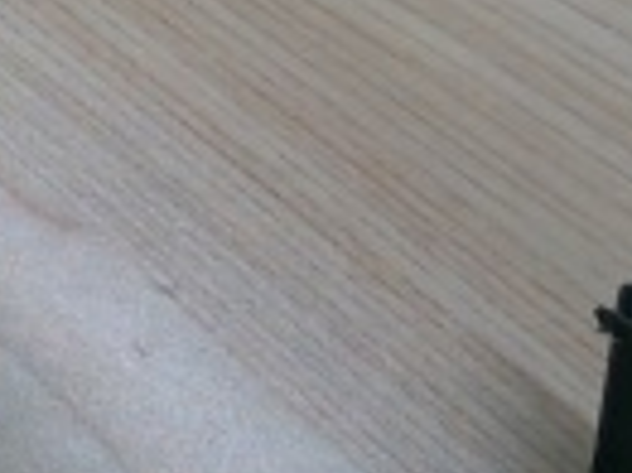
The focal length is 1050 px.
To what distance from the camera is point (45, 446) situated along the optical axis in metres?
0.105

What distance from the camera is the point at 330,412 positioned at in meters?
0.111

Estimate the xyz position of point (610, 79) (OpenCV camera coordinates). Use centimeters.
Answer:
(3.7, -2.0, 14.0)

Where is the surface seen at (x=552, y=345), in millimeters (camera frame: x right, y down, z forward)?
(25, 12, 118)

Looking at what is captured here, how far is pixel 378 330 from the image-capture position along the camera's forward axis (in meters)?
0.117

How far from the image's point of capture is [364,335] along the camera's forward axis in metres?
0.116

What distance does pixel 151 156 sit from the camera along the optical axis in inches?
4.98

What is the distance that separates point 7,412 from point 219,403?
2.2 cm

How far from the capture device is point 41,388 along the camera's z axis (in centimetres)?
10.8

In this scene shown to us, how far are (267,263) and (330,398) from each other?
18mm

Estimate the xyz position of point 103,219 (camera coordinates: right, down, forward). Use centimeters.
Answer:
(-2.5, -0.2, 12.1)

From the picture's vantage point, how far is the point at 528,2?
14.7 centimetres

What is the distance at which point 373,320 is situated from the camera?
117 millimetres

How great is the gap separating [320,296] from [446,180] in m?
0.023

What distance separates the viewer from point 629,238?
12.7 centimetres
